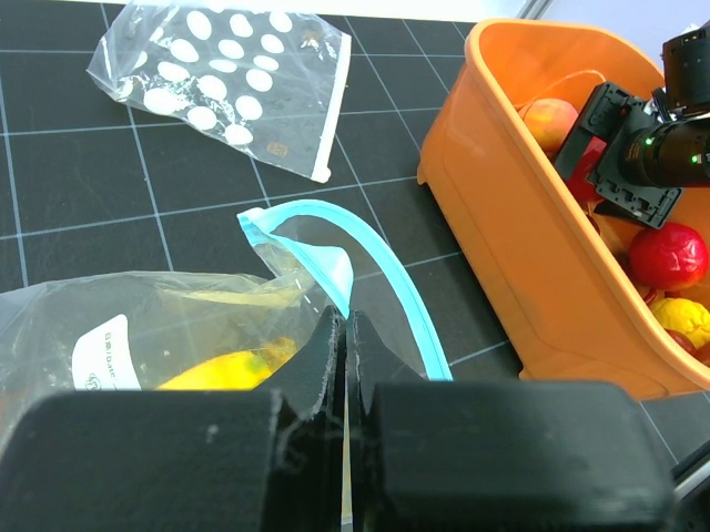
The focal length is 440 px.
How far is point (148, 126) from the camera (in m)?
0.43
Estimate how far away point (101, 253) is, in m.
0.36
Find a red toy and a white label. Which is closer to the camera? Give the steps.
Red toy: at (667, 255), depth: about 45.1 cm
White label: at (102, 366), depth: about 31.0 cm
Comparison: 31.0 < 45.1
Closer to the camera: white label
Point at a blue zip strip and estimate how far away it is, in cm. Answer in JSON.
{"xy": [262, 221], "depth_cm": 20.6}
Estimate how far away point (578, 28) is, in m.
0.47
